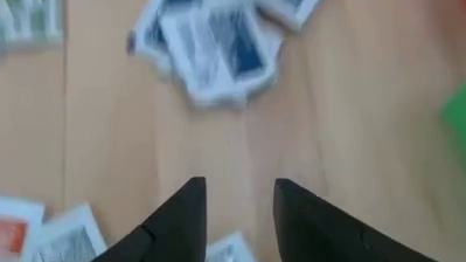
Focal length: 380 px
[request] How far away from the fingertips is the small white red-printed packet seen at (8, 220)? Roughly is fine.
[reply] 115 mm
